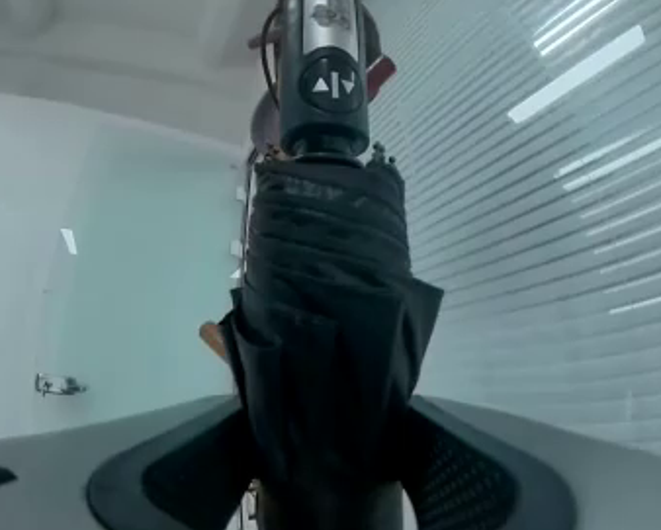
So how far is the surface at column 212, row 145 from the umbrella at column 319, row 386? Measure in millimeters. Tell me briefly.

Best guess: 1853 mm.

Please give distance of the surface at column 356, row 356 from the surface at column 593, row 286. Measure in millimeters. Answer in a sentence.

I get 303 mm.

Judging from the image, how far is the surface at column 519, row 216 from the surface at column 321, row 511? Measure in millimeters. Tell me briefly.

Just about 367 mm.

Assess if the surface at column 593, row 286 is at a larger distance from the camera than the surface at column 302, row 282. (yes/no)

Yes

